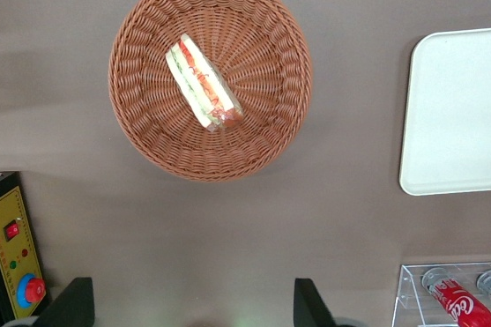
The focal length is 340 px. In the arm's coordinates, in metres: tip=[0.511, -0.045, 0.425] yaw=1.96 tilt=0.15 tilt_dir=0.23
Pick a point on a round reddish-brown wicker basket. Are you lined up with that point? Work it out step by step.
Round reddish-brown wicker basket: at (140, 125)
Where the gripper would land: (218, 127)
Offset right in the image ~ -0.121 m
Offset up in the image ~ 0.008 m
Image right, in the arm's axes = (cos(yaw), sin(yaw)) = (cos(1.96), sin(1.96)) = (-0.379, 0.925)
Image up, in the arm's axes = (-sin(yaw), cos(yaw)) = (-0.925, -0.379)
Move = offset right * image right + offset up * image up = -0.121 * (-0.379, 0.925) + 0.008 * (-0.925, -0.379) = (0.038, -0.115) m
Goal = tip + move = (0.511, -0.045) + (0.038, -0.115) = (0.549, -0.160) m
Distance to move = sqrt(0.038**2 + (-0.115)**2) = 0.121 m
Lined up (within 0.02 m)? 0.121 >= 0.02, so no
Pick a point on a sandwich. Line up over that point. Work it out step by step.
Sandwich: at (202, 85)
Where the gripper would land: (218, 127)
Offset right in the image ~ -0.018 m
Offset up in the image ~ 0.072 m
Image right, in the arm's axes = (cos(yaw), sin(yaw)) = (cos(1.96), sin(1.96)) = (-0.379, 0.925)
Image up, in the arm's axes = (-sin(yaw), cos(yaw)) = (-0.925, -0.379)
Move = offset right * image right + offset up * image up = -0.018 * (-0.379, 0.925) + 0.072 * (-0.925, -0.379) = (-0.060, -0.044) m
Goal = tip + move = (0.511, -0.045) + (-0.060, -0.044) = (0.451, -0.089) m
Distance to move = sqrt((-0.060)**2 + (-0.044)**2) = 0.074 m
Lined up before moving (within 0.02 m)? 0.074 >= 0.02, so no
